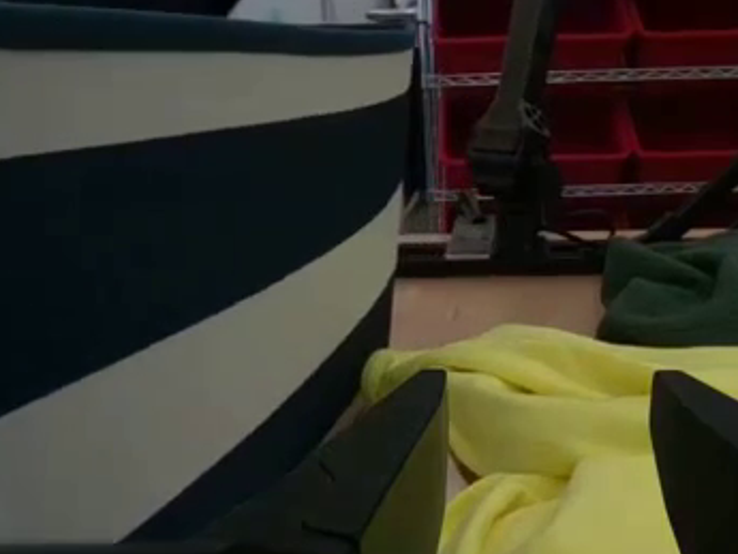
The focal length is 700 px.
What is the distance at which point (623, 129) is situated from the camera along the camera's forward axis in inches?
76.40

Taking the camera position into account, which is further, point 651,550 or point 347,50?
point 347,50

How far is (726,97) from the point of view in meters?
1.94

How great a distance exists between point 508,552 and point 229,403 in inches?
5.14

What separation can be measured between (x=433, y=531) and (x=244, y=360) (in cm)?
22.9

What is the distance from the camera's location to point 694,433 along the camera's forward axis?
0.08 m

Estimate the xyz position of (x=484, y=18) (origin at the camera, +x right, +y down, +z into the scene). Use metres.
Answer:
(0.347, -0.773, 2.046)

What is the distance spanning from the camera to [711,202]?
0.70 m

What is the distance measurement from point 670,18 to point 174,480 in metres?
2.10

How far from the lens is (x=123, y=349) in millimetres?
243

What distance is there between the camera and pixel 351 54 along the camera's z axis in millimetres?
332

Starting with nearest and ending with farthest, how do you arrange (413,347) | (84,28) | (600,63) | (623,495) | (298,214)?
(84,28) < (623,495) < (298,214) < (413,347) < (600,63)

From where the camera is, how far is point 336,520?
63 mm

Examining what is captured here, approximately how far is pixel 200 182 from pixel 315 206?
0.281ft

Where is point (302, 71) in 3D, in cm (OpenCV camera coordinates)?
(-2.6, -8.5, 29.7)

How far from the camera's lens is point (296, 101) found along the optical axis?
297mm

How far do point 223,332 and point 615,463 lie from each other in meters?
0.17

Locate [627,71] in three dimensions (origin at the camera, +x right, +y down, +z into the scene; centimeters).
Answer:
(73.4, -58.7, 188.0)

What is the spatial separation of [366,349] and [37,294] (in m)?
0.25

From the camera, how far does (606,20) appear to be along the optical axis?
6.365 ft

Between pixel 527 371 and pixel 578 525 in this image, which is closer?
pixel 578 525

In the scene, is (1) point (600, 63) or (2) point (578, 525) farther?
(1) point (600, 63)

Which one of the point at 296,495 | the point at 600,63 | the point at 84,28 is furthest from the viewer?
the point at 600,63
